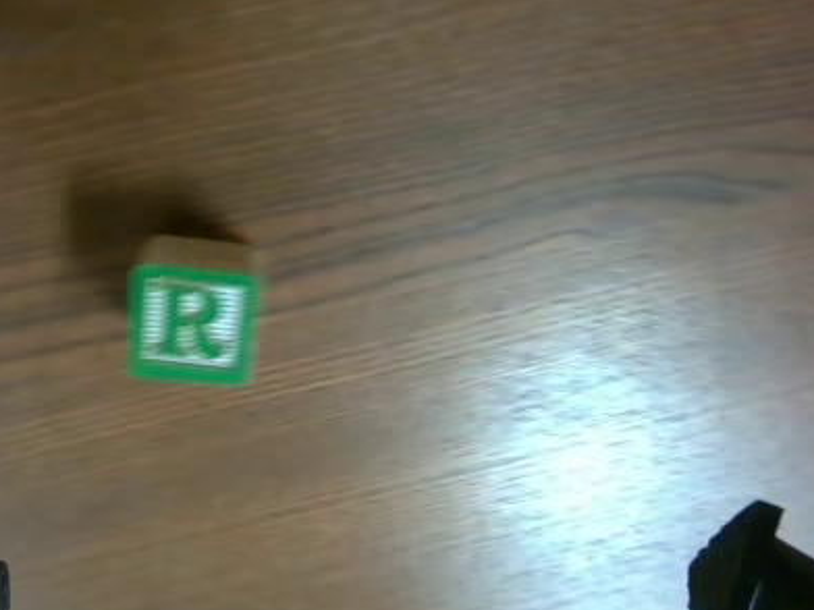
Does the width of the block located at (194, 306) exceed 0.016 metres? (Y/N) Answer: Y
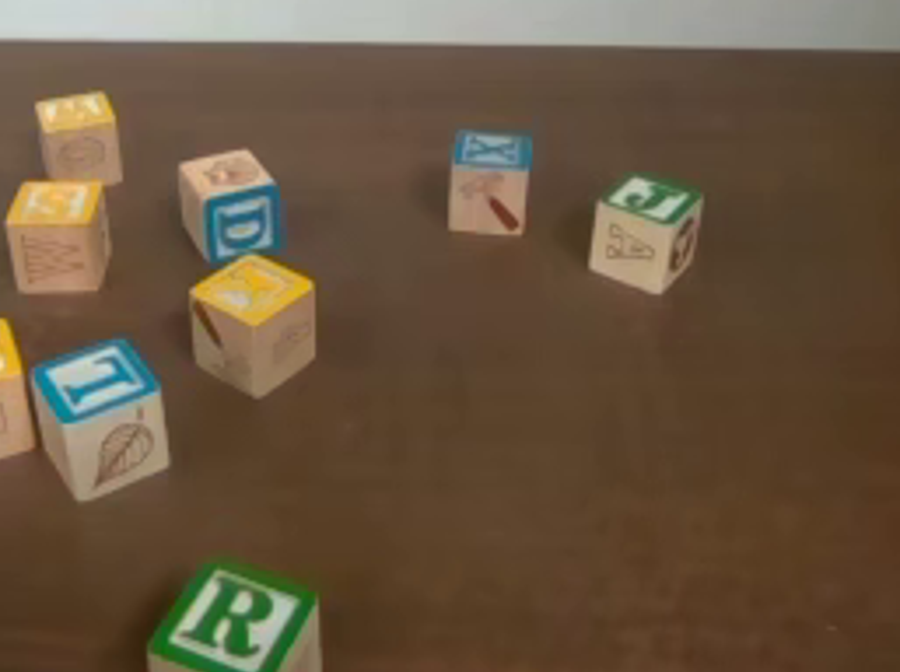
Does the width of the cube located at (250, 306) exceed 0.017 metres? (Y/N) Answer: Y
